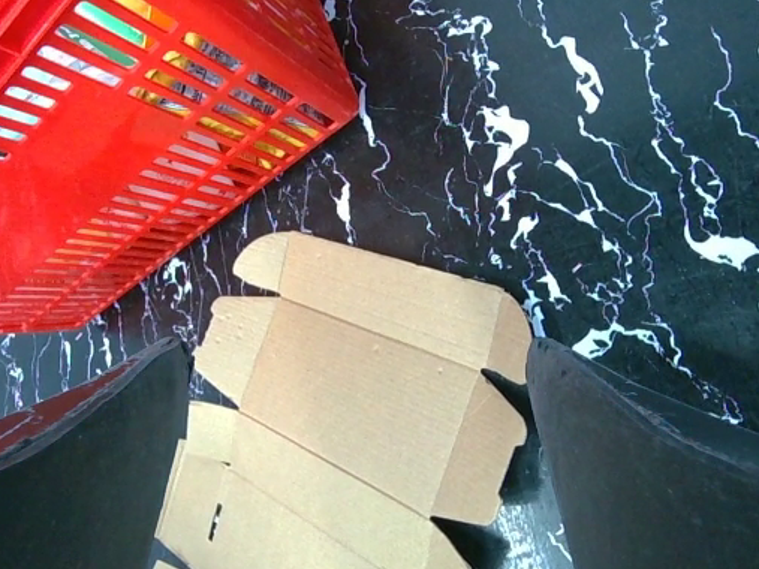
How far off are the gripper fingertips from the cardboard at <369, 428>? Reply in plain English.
I estimate 248 mm.
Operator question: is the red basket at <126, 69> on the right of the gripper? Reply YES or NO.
NO
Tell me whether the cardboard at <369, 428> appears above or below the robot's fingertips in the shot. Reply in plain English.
The cardboard at <369, 428> appears below the robot's fingertips in the shot.
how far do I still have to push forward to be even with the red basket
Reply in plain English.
188 mm from the fingertips.
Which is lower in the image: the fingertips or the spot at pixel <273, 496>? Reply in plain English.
In the image, the spot at pixel <273, 496> appears lower than the fingertips.
